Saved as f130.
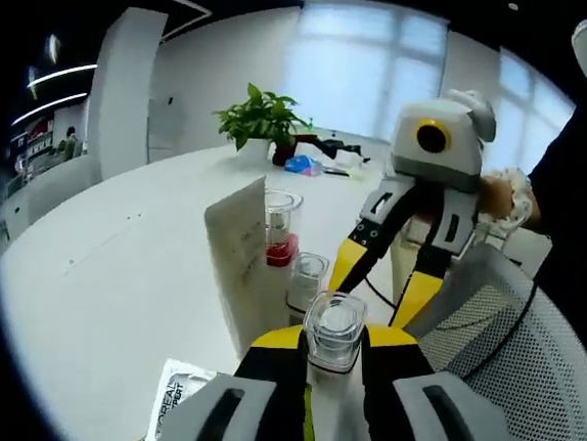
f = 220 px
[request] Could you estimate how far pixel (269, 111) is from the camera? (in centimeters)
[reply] Approximately 85.5 cm.
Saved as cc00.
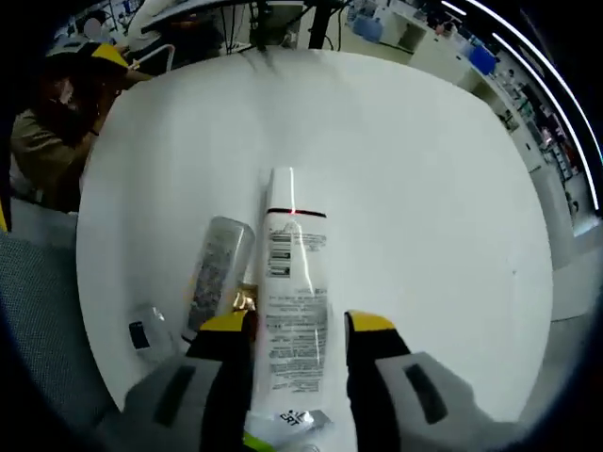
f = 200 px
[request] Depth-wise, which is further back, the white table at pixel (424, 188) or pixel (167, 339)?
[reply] The white table at pixel (424, 188).
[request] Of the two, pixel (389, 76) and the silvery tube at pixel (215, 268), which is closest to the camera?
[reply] The silvery tube at pixel (215, 268).
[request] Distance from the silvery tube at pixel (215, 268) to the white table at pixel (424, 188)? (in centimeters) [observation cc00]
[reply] Approximately 21.0 cm.
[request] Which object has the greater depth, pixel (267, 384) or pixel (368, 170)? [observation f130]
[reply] Pixel (368, 170).
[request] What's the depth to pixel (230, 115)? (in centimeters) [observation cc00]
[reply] Approximately 17.9 cm.
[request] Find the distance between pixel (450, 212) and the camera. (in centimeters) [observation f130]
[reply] Approximately 12.6 cm.
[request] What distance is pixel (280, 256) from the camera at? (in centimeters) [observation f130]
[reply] Approximately 16.2 cm.
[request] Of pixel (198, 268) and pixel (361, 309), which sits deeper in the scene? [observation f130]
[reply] Pixel (198, 268).
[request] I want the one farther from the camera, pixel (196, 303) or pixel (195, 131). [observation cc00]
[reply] Pixel (195, 131).
